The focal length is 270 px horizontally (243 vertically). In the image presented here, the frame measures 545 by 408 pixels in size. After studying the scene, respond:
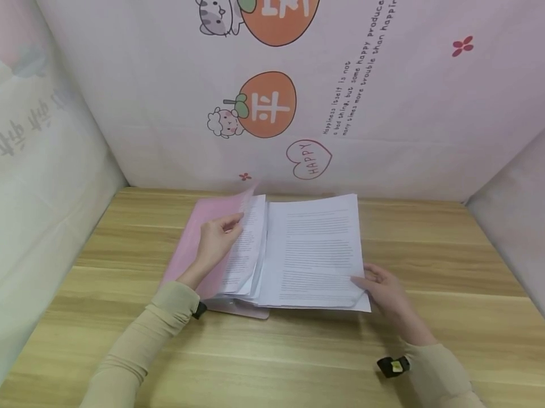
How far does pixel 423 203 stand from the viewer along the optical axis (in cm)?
84.4

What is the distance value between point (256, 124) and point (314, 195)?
313mm

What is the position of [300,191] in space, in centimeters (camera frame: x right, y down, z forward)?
(7.9, -4.2, 80.9)

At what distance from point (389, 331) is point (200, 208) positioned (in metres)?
0.509

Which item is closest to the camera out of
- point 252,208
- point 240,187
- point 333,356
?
point 333,356

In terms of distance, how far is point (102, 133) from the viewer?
2.124 ft

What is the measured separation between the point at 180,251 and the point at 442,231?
25.55 inches

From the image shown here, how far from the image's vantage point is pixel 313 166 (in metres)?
0.718

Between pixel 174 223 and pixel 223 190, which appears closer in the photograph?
pixel 174 223

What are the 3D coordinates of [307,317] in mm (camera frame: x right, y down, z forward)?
(68, 253, 554)

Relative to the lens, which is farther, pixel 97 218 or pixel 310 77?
pixel 97 218

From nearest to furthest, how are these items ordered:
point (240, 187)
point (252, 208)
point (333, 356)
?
point (333, 356)
point (252, 208)
point (240, 187)

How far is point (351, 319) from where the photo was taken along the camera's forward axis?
1.868 ft

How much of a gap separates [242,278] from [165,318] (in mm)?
173

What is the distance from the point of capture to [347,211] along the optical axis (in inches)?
24.78

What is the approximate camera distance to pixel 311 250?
622 mm

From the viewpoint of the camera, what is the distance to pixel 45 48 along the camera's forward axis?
46.1 centimetres

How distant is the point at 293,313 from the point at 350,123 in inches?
18.19

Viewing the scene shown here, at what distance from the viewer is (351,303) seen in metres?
0.501

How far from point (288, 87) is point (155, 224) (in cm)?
48.7

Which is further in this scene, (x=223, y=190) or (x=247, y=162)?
(x=223, y=190)

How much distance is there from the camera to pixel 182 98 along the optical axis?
0.565 meters

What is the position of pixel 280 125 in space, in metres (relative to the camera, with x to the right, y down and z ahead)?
(0.016, -0.197, 0.620)
